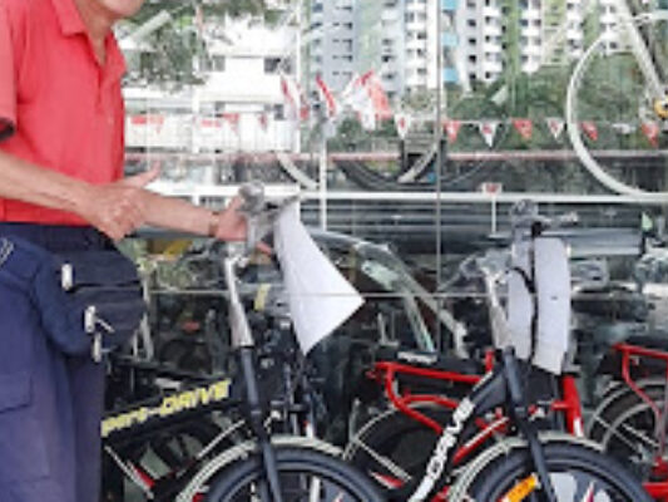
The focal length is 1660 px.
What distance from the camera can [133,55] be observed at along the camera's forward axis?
19.2ft

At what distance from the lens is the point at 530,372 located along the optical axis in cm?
418

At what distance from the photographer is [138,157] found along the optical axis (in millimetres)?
5830

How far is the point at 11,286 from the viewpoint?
287cm

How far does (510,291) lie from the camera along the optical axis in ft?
13.9

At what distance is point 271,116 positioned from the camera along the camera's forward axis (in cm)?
598

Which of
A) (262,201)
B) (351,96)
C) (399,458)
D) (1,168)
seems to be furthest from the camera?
(351,96)

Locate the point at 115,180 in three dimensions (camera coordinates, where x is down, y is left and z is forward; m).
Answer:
(-0.13, 0.40, 3.01)

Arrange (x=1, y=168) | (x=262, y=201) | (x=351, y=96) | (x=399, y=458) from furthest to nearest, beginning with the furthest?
(x=351, y=96)
(x=399, y=458)
(x=262, y=201)
(x=1, y=168)

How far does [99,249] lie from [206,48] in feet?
9.84

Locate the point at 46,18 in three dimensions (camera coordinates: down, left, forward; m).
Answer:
(-0.40, 0.50, 2.86)

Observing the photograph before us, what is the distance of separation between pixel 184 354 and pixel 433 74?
152 cm

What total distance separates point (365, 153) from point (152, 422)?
211cm

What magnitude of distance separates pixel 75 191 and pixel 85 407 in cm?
58

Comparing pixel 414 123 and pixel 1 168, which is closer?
pixel 1 168

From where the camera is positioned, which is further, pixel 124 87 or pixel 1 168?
pixel 124 87

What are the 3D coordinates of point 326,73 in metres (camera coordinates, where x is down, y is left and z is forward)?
(-0.65, 0.03, 6.11)

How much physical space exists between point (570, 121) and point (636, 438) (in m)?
1.38

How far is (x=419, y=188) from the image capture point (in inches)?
242

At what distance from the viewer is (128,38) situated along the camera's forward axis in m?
5.87

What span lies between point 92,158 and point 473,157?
348 cm

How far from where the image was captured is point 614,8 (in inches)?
252
